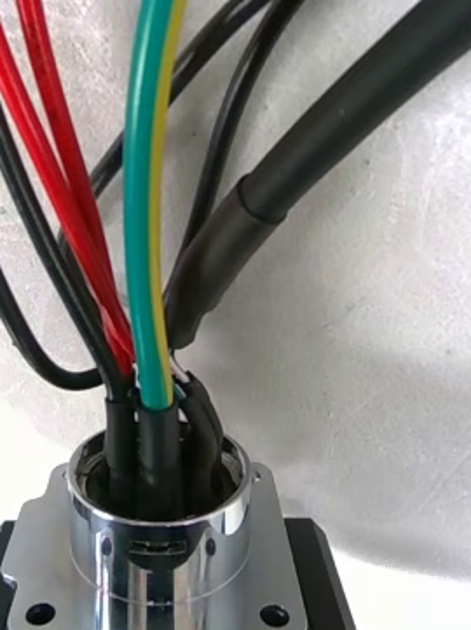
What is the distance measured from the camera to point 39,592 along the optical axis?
82 millimetres

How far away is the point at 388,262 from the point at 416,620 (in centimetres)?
6.3

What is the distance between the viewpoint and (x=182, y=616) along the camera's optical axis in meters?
0.080

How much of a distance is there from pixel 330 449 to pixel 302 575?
16 mm

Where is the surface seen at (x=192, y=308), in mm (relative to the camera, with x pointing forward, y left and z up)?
(72, 5, 1)

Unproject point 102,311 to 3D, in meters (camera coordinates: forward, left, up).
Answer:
(0.073, 0.014, 0.000)

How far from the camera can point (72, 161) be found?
0.064 metres

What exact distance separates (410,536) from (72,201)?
0.210ft

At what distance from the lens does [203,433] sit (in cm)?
8.2

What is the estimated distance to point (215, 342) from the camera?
0.086m

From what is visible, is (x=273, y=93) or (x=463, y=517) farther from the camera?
(x=463, y=517)

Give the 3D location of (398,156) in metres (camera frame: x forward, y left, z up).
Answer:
(0.063, -0.015, 0.015)

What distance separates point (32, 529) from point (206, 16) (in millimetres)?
67

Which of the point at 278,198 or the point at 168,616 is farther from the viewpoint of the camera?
the point at 168,616

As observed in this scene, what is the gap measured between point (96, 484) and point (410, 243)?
4.7 cm

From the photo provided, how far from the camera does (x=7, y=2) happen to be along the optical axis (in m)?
0.064

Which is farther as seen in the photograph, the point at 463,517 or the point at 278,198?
the point at 463,517

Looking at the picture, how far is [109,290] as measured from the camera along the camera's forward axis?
0.072 m

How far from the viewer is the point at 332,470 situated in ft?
0.307

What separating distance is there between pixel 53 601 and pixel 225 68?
6.2cm

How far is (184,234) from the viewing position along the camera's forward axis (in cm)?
7.6
